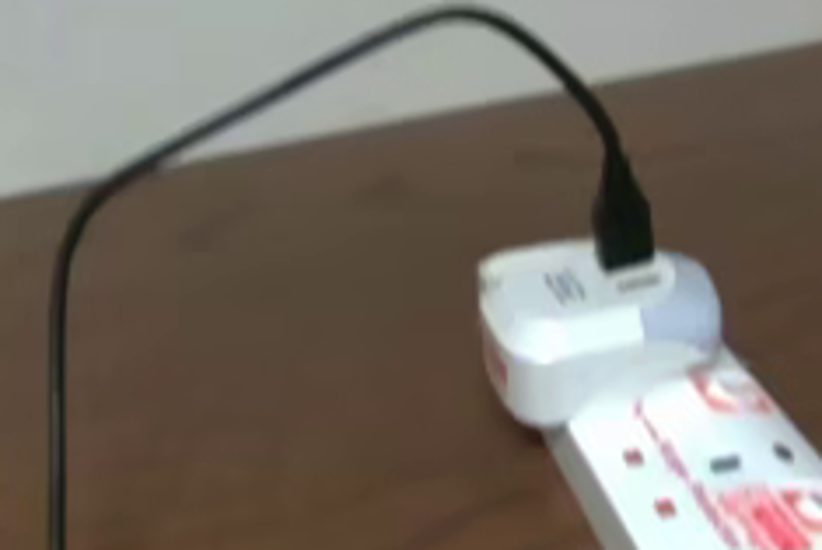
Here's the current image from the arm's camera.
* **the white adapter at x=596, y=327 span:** 3 inches
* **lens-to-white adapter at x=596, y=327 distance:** 13 inches
